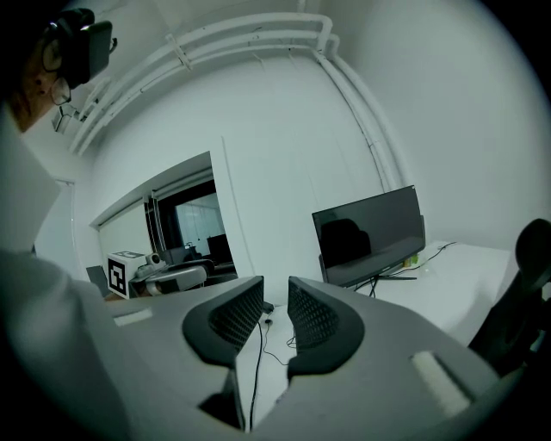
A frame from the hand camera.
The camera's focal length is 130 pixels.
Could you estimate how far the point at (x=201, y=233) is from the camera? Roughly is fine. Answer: Approximately 101 cm.
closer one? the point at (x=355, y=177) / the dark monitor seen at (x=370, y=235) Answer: The dark monitor seen at (x=370, y=235) is nearer the lens.
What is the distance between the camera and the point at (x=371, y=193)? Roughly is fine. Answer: 75 cm.
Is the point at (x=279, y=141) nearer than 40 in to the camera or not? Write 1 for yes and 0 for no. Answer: 1
